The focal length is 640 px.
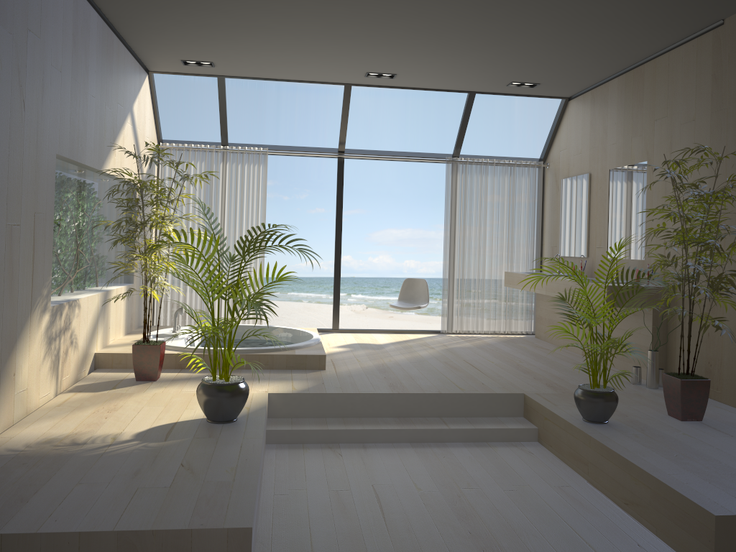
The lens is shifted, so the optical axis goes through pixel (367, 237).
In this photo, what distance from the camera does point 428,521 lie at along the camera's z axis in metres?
3.03

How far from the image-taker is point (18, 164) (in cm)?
347

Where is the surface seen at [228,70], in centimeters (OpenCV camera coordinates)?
(-141, -169, 643)

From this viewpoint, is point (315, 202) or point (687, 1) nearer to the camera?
point (687, 1)

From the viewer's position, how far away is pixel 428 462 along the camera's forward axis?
3.85 meters

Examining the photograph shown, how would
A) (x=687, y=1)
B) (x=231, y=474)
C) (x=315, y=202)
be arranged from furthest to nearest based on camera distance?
(x=315, y=202)
(x=687, y=1)
(x=231, y=474)

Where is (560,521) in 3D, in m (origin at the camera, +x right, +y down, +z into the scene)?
(0.93, 1.37, 3.07)

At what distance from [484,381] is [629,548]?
220 centimetres

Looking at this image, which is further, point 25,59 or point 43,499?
point 25,59

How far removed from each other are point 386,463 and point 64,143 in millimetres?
2904

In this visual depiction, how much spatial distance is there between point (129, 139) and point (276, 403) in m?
2.97

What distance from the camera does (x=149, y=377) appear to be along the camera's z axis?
4.62 m

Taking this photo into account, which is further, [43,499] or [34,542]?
[43,499]

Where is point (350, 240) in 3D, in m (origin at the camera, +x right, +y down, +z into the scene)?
(-0.49, 0.07, 17.77)

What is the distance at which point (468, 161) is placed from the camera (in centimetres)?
751

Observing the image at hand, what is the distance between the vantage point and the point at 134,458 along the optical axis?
301cm

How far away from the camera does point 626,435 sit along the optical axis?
3.62 m

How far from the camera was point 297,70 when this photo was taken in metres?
6.35

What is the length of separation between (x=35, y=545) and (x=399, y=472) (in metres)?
1.99

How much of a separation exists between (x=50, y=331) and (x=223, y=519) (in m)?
2.26

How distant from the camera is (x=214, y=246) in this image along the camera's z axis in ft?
11.7

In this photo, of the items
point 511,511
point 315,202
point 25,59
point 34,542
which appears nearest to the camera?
point 34,542

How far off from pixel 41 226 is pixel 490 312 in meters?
5.12
